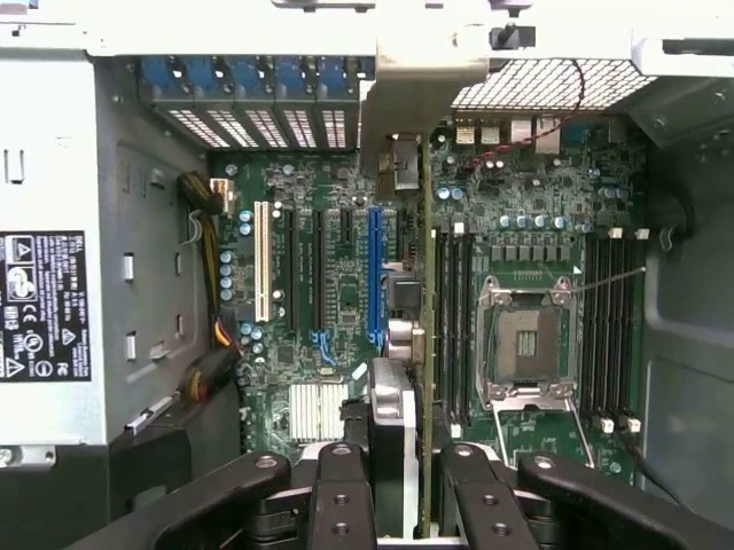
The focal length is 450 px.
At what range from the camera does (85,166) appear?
0.187 m

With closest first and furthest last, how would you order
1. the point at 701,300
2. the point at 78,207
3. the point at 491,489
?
the point at 491,489 → the point at 78,207 → the point at 701,300

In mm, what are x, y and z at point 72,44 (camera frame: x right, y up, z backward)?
(-118, 96, -180)

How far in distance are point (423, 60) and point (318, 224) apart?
0.802ft

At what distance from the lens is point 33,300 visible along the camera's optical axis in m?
0.188

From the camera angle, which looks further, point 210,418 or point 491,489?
point 210,418

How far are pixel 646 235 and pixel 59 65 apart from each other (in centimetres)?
36.1

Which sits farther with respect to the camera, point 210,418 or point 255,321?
point 255,321

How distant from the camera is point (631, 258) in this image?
34.0cm

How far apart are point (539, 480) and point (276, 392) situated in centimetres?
26.9

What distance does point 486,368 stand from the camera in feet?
1.124

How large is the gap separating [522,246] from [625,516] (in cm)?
27.1

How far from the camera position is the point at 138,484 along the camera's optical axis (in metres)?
0.205

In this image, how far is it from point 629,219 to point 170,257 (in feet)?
1.066

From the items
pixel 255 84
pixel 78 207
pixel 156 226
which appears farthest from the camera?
pixel 156 226

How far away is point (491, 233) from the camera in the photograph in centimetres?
33.9

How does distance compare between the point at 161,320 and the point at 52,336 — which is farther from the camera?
the point at 161,320

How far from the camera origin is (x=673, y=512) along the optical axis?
3.22 inches

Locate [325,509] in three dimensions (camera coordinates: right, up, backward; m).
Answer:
(-0.007, -0.041, -0.081)

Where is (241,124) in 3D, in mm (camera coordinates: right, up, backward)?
(-73, 91, -263)

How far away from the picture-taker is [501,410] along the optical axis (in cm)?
33.4

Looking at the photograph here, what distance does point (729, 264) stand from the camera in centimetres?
26.7

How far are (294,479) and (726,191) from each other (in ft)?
0.995
